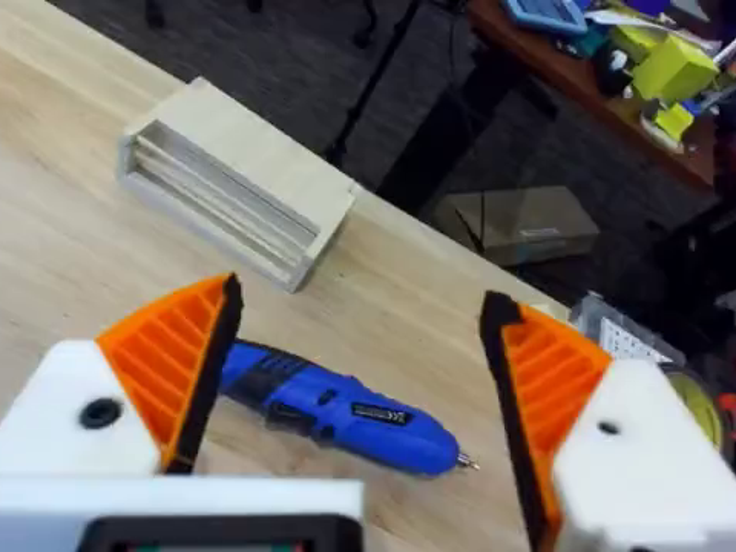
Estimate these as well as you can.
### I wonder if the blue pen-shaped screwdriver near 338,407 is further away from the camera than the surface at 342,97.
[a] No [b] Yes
a

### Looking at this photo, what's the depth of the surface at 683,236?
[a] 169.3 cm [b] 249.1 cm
b

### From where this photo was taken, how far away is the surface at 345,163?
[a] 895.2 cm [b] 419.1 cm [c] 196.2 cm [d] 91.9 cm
c

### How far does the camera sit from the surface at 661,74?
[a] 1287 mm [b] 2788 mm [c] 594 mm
a

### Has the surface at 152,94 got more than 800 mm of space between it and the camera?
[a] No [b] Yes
a

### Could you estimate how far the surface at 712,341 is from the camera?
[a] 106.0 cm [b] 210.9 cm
b

